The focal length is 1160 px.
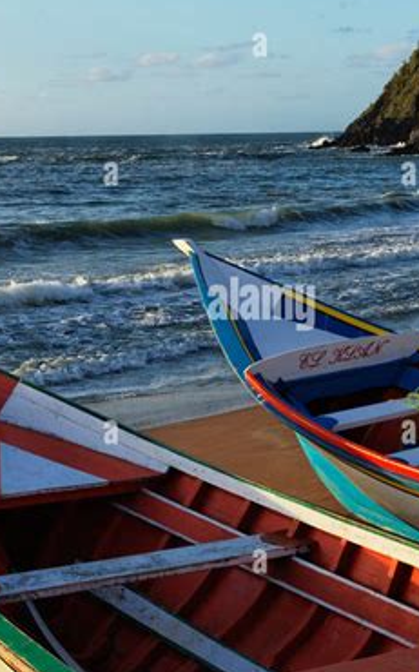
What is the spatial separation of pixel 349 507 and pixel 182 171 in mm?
47040

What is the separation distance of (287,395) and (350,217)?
24826mm

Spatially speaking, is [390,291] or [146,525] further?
[390,291]

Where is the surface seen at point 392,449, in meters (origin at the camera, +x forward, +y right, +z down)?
(8.16, 1.30, 0.80)

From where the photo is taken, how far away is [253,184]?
4661 cm

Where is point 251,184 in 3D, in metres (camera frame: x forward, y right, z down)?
(46.55, 1.68, -6.06)

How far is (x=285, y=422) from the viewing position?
24.7 feet

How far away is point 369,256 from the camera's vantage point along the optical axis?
74.6 ft

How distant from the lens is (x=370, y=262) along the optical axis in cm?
2236

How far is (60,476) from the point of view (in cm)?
703

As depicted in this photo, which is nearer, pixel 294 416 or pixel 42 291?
pixel 294 416

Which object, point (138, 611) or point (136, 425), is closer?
point (138, 611)

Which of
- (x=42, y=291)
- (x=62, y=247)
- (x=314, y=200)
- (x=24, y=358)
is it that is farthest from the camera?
(x=314, y=200)

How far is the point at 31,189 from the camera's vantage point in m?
42.5

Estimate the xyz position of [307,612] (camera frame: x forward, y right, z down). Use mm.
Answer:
(5601, 475, 1342)

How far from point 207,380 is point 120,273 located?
28.3ft

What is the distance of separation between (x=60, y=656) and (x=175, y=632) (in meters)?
0.57

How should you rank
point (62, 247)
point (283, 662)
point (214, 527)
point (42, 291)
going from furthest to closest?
point (62, 247), point (42, 291), point (214, 527), point (283, 662)

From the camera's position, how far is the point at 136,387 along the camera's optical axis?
12.8 metres

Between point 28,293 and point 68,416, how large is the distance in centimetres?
1096

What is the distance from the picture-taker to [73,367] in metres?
13.4

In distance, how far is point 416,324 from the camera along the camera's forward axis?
1617cm

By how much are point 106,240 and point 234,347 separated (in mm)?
18911
